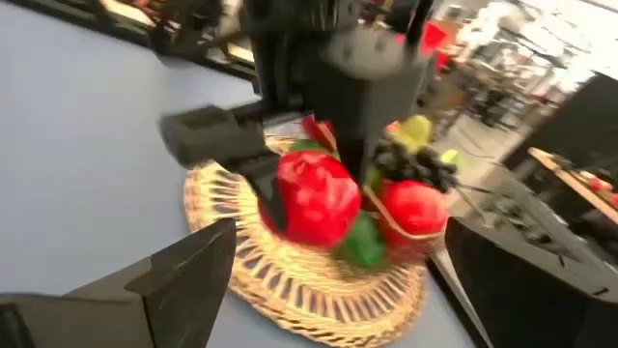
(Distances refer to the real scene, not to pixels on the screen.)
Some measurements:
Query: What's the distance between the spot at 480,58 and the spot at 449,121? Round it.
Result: About 0.8 m
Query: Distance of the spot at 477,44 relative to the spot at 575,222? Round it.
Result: About 1.8 m
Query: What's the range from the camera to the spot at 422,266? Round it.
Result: About 0.5 m
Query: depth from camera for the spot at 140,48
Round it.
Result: About 0.6 m
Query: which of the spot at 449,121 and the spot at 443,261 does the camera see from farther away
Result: The spot at 449,121
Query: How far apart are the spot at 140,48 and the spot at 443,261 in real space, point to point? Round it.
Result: About 0.7 m
